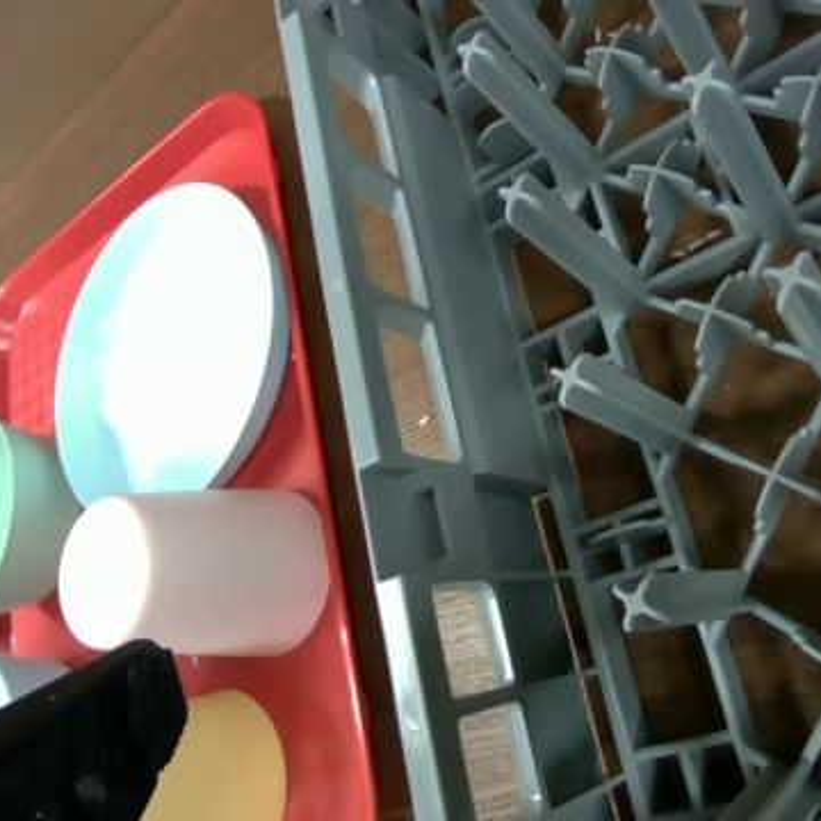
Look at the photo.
The breadth of the white cup near (x=192, y=571) is about 6.2 cm.
Of the pair the blue bowl and the red tray, the one farther out is the blue bowl.
The distance between the camera and the white cup near (x=192, y=571) comes out to 27.3 cm.
The range from the camera to the yellow cup near (x=222, y=778) is 29.2 cm.
